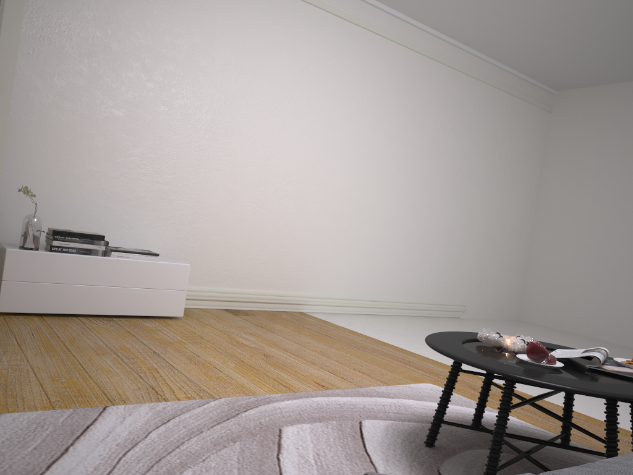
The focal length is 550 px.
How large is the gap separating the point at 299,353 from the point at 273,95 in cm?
252

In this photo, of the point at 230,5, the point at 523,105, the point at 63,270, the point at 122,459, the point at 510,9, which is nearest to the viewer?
the point at 122,459

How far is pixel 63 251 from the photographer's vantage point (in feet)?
11.9

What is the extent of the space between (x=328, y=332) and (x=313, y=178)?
63.3 inches

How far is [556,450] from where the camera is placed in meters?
2.37

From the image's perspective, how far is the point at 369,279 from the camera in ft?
19.3

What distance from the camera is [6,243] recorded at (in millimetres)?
3722

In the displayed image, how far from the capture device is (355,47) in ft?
18.0

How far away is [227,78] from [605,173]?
4.88m

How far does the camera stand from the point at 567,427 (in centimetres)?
240

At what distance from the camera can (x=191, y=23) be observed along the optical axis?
4.48m

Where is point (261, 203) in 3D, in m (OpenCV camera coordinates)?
(-0.70, -0.32, 5.02)

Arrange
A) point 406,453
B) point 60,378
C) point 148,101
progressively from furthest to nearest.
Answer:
point 148,101 → point 60,378 → point 406,453

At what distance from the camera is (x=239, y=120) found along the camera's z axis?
482cm

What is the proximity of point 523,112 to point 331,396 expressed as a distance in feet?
18.8

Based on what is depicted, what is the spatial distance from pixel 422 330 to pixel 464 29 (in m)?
3.26

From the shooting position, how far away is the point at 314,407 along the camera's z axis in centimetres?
248

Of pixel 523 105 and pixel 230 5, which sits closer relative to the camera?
pixel 230 5

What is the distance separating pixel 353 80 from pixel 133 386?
396 cm

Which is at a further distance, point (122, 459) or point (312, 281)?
point (312, 281)

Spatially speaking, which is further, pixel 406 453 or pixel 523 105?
pixel 523 105

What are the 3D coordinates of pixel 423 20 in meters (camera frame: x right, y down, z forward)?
(0.91, -2.33, 5.85)

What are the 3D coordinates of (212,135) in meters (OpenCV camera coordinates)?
(-1.07, -0.88, 4.68)
